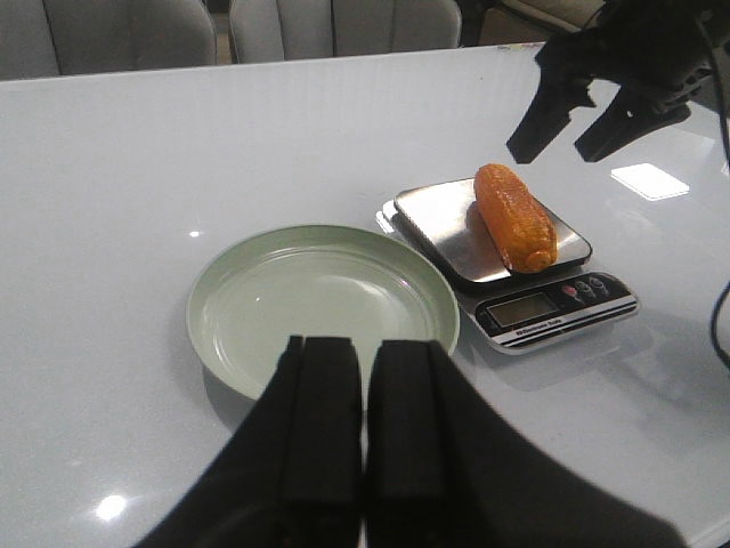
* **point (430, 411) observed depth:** 3.6 inches.
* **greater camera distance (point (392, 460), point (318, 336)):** Point (318, 336).
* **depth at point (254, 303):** 17.0 inches.
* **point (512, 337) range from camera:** 16.0 inches.
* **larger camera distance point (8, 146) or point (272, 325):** Point (8, 146).
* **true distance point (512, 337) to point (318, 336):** 5.6 inches.
